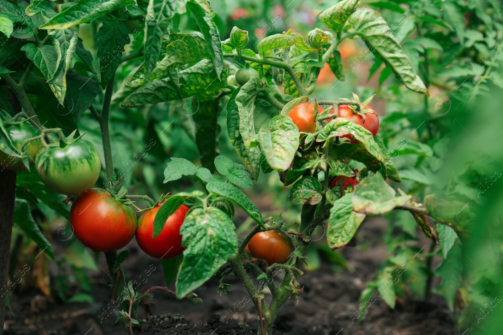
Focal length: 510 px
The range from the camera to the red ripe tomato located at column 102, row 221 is 20.8in.
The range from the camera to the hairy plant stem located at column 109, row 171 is 23.4in.
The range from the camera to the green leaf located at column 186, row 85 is 23.1in.
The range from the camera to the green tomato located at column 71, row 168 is 19.8in.
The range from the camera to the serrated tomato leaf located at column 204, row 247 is 18.1in.
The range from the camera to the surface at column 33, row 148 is 20.5in.
